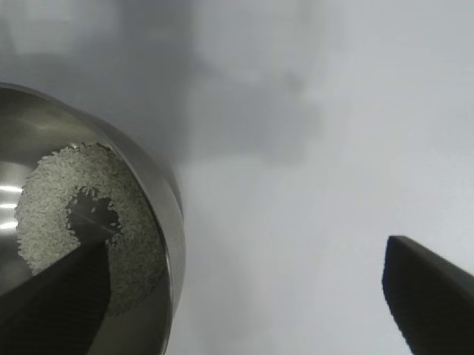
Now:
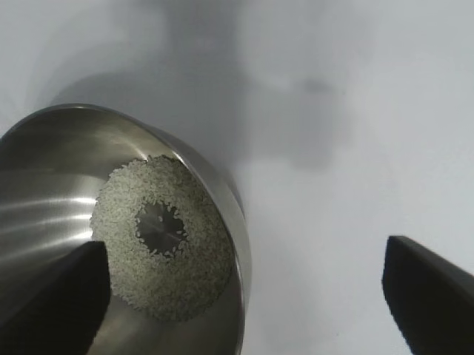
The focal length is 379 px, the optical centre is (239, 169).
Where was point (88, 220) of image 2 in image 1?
[13, 209]
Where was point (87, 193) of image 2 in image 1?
[11, 181]
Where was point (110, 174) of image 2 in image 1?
[39, 162]
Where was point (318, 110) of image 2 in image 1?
[258, 106]
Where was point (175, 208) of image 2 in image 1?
[110, 199]
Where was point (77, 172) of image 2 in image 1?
[2, 158]
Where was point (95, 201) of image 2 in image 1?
[21, 190]
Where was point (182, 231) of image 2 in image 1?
[116, 223]
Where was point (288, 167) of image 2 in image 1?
[227, 161]
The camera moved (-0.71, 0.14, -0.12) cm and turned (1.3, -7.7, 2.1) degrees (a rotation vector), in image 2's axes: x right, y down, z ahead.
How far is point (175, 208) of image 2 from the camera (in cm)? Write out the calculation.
Same point in image 1: (110, 199)
Lens distortion: small
With the camera's turn undone = (110, 199) rotated by (-1.3, 7.7, -2.1) degrees = (166, 210)
Disparity in x = 166 − 175 = -9 px, too small to triangulate
Depth ≈ 29.6 cm
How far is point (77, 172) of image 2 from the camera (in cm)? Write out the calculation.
Same point in image 1: (2, 158)
Lens distortion: small
With the camera's turn undone = (2, 158) rotated by (-1.3, 7.7, -2.1) degrees = (68, 174)
Disparity in x = 68 − 77 = -9 px, too small to triangulate
Depth ≈ 29.6 cm
